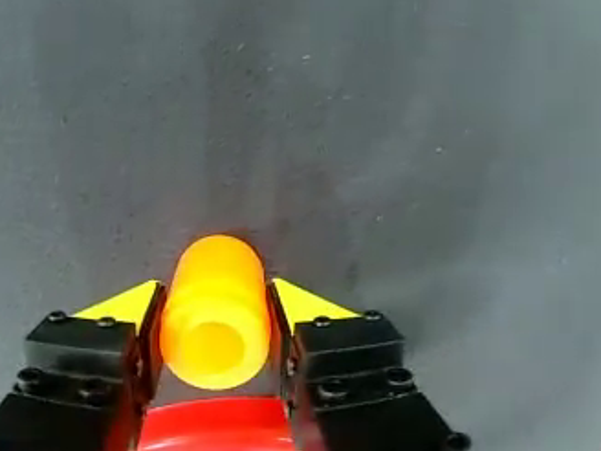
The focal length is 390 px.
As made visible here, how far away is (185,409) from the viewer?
140mm

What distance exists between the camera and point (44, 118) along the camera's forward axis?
11.4cm

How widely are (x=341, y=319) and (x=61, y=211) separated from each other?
0.340 feet

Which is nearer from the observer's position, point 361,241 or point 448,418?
point 361,241

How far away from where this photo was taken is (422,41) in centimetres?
13.5

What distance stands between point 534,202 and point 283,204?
11.8cm

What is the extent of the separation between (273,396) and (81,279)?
8.9 centimetres

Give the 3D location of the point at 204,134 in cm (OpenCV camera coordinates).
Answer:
(-3.3, -3.1, 12.7)

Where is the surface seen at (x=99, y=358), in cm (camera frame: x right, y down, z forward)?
(-4.0, 3.0, 7.0)

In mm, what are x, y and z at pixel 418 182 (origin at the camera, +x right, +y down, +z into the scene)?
(46, -15, 144)

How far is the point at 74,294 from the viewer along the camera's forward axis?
12.8 centimetres

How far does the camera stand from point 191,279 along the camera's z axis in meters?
0.099

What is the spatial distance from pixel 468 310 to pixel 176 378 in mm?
124

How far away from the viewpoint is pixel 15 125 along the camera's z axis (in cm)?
11.2

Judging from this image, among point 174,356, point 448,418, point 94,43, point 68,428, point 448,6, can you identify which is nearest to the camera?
point 68,428

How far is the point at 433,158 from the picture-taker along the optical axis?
0.472 ft

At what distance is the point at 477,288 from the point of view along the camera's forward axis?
0.159 meters

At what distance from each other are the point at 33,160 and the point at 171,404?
0.365ft

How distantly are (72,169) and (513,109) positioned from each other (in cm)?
18.2

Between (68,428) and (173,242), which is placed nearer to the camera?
(68,428)

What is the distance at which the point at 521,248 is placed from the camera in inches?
6.33

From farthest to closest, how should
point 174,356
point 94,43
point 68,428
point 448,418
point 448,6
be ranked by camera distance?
point 448,418 > point 448,6 > point 94,43 > point 174,356 > point 68,428

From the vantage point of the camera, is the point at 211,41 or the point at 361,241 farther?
the point at 361,241
